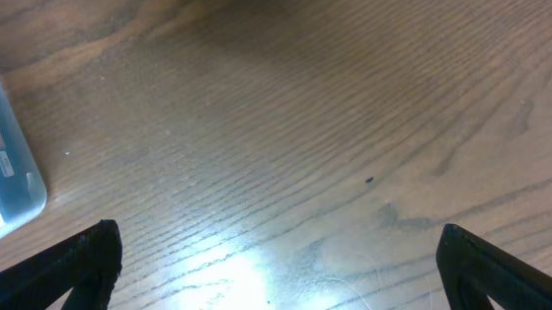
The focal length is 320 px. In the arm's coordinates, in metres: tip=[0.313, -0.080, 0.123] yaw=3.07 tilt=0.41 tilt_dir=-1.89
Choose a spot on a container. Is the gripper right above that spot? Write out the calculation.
Container: at (6, 191)
Going straight down, the gripper lands at: (258, 174)
Offset right in the picture ≈ -0.149 m
Offset up in the picture ≈ -0.005 m
Picture right, in the arm's axes = (cos(yaw), sin(yaw)) = (cos(3.07), sin(3.07)) = (-0.997, 0.072)
Picture up, in the arm's axes = (-sin(yaw), cos(yaw)) = (-0.072, -0.997)
Move = offset right × picture right + offset up × picture up = -0.149 × (-0.997, 0.072) + (-0.005) × (-0.072, -0.997) = (0.149, -0.006) m
New position = tip + move = (0.313, -0.080) + (0.149, -0.006) = (0.462, -0.086) m
Length of the move = √(0.149² + (-0.006)²) = 0.149 m
Lined up (within 0.02 m)? 0.149 ≥ 0.02, so no
